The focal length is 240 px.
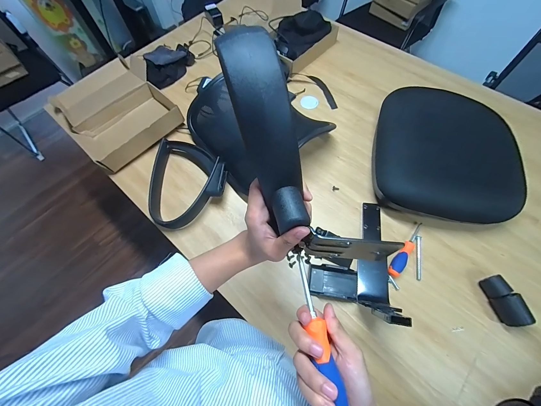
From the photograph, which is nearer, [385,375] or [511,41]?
[385,375]

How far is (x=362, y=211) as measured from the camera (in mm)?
716

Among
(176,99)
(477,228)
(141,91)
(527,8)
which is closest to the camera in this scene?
(477,228)

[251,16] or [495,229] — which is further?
[251,16]

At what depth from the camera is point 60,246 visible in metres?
1.597

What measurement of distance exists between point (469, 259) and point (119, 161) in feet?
3.631

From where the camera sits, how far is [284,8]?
1.159 m

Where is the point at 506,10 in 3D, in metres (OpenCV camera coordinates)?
(1.506, -1.228, 1.505)

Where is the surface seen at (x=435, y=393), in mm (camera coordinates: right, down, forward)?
(365, 422, 522)

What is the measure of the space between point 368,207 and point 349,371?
0.543m

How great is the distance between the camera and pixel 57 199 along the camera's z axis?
5.764ft

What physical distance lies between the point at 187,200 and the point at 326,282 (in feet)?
1.622

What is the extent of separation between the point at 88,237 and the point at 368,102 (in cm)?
187.6

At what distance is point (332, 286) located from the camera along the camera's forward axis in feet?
2.051

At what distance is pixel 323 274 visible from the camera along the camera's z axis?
63.8 cm

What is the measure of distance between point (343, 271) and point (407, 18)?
72.01 inches

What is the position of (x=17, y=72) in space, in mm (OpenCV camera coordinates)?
(-1677, -866, 1566)

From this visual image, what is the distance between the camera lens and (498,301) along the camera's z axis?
1.896ft

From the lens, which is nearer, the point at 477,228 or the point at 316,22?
the point at 477,228

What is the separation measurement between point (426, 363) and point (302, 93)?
93.2 cm

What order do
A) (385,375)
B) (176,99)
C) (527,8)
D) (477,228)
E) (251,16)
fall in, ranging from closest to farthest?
1. (385,375)
2. (477,228)
3. (176,99)
4. (251,16)
5. (527,8)

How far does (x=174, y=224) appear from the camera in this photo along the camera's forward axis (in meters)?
0.678

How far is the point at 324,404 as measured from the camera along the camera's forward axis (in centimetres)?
22.2
